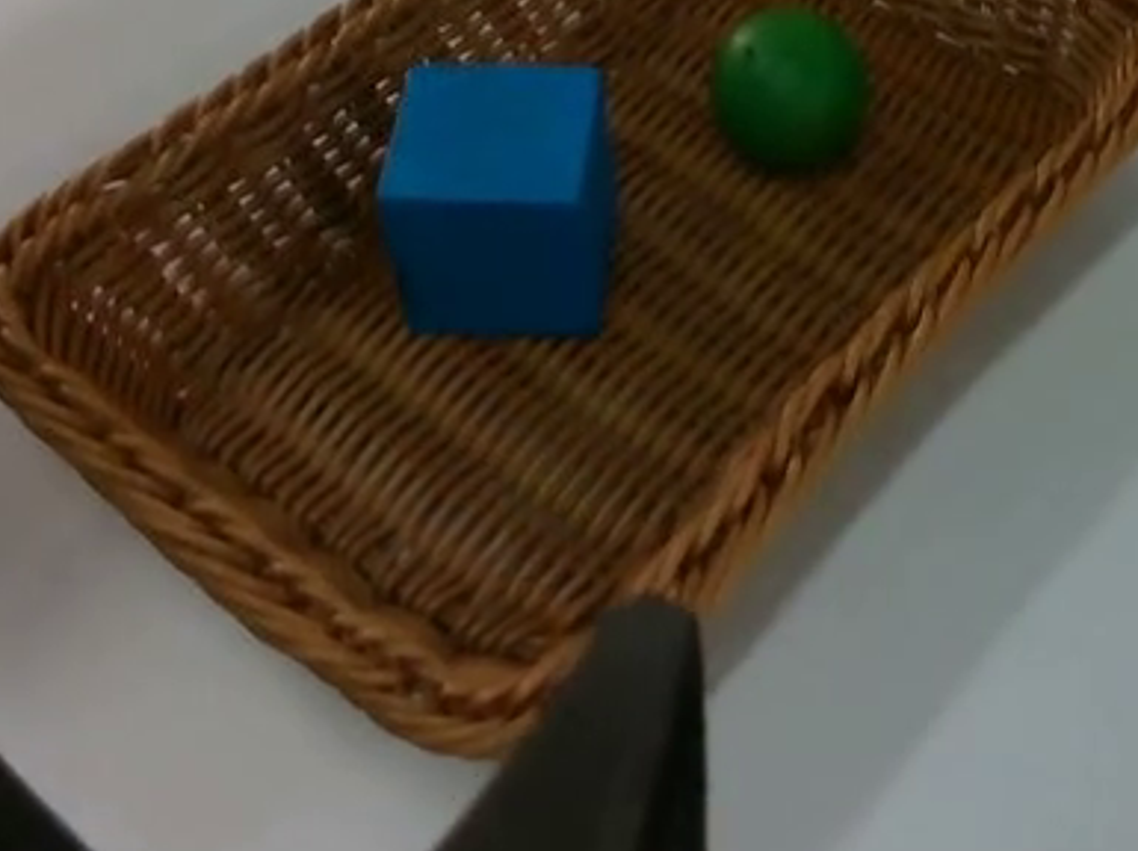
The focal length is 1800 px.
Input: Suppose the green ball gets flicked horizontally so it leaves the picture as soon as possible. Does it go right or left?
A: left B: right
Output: B: right
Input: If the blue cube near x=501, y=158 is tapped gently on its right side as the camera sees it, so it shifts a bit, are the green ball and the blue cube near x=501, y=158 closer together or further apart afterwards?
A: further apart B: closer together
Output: A: further apart
